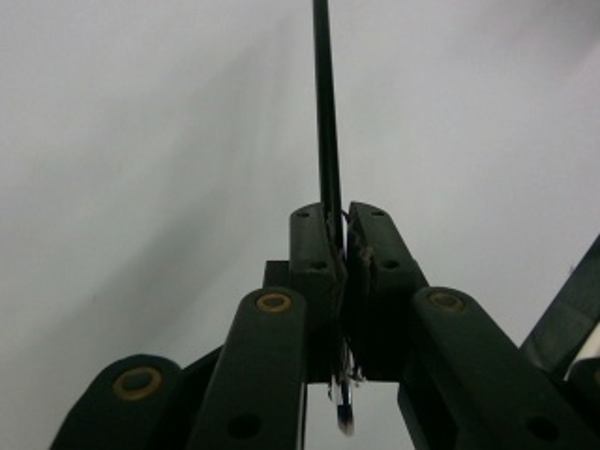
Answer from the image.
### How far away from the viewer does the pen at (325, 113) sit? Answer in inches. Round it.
About 5 in from the camera.

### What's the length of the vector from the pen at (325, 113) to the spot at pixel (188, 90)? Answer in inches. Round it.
~5 in

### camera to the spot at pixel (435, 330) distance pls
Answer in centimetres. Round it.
I'd say 6 cm.

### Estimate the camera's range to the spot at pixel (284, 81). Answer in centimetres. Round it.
Approximately 22 cm.

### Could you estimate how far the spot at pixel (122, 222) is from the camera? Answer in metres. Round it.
Approximately 0.20 m.

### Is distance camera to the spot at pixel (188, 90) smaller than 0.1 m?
no

